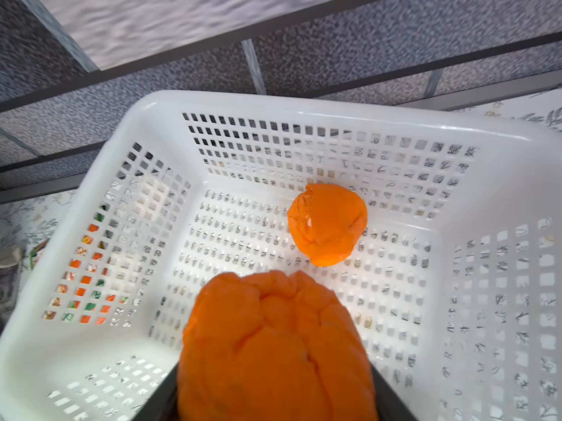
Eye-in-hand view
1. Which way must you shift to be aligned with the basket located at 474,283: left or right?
Right
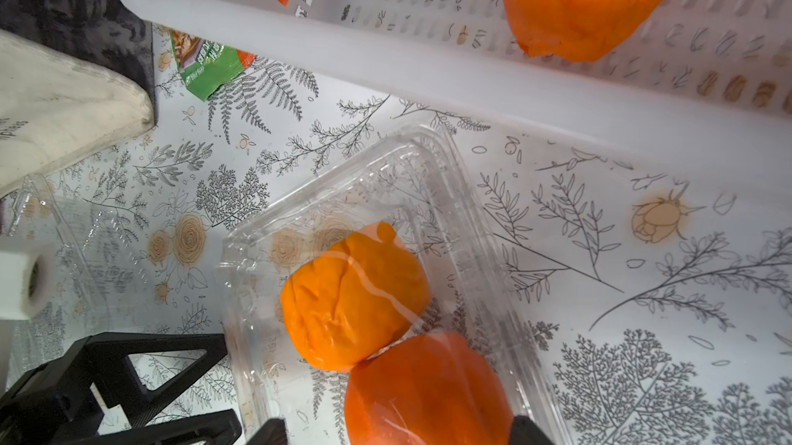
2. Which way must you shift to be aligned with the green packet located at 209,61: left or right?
Left
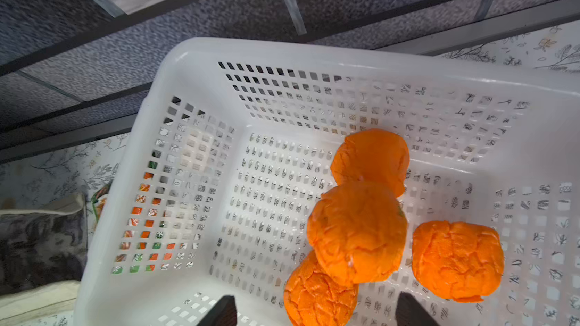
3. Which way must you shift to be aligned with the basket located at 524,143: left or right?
Right
